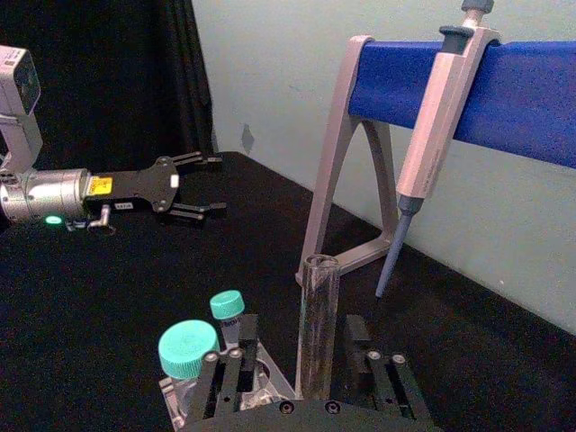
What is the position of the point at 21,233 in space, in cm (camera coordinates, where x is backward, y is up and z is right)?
(-57.0, -2.8, -42.9)

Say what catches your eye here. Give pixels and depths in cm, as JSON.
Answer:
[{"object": "dark curtain", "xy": [136, 73], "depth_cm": 89.1}]

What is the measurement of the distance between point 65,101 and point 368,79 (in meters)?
0.784

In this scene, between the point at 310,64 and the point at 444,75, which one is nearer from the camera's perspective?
the point at 444,75

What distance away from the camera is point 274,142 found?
0.756 metres

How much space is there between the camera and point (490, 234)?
0.397m

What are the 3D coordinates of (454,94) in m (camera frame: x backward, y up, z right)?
(-0.236, 0.082, 0.113)

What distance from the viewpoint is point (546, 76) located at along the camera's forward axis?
8.30 inches

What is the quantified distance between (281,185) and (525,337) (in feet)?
1.557

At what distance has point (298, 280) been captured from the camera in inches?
17.00

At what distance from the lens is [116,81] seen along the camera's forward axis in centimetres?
87.1

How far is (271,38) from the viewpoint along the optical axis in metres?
0.643

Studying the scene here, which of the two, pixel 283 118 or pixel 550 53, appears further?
pixel 283 118

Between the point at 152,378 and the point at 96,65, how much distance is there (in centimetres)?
79.2

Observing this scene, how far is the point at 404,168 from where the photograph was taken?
0.264 m

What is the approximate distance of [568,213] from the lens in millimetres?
326

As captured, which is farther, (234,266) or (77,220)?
(234,266)

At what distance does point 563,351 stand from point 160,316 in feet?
1.335
